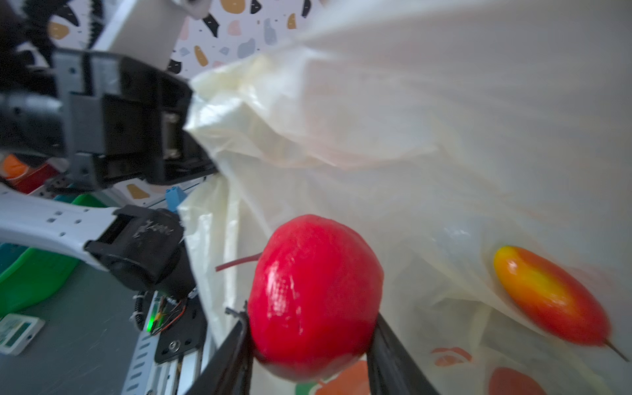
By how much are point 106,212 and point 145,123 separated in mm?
234

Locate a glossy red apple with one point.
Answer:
(314, 291)

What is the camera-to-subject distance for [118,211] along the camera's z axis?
28.5 centimetres

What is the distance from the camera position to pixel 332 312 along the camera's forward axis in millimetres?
68

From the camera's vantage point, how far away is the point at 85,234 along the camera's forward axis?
10.17 inches

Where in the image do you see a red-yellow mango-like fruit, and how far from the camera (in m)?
(551, 297), 0.171 m

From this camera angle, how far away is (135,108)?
0.122 meters

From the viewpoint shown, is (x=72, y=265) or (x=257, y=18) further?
(x=72, y=265)

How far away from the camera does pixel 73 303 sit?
0.432 metres

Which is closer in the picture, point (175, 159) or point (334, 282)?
point (334, 282)

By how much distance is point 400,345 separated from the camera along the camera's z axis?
66mm

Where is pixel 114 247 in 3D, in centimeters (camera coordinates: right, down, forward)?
(-22.7, 5.4, 25.4)

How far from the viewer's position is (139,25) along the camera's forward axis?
134mm

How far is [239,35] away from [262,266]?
51.2 centimetres

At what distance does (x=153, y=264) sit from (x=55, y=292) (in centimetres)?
42.1

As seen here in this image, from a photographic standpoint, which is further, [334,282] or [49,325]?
[49,325]

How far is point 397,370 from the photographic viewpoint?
0.057 meters

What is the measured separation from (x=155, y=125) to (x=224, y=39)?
419 millimetres

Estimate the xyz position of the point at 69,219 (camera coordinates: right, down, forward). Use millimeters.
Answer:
(-294, 26, 268)
